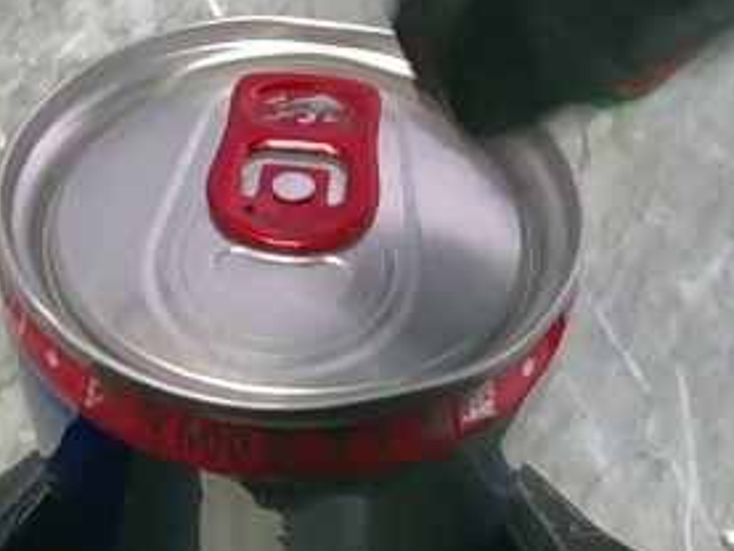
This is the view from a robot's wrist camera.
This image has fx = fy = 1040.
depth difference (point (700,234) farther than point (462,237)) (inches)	9.8
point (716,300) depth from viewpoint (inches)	13.2
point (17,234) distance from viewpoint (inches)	3.4
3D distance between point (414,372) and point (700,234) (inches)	11.1
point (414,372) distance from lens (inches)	3.3
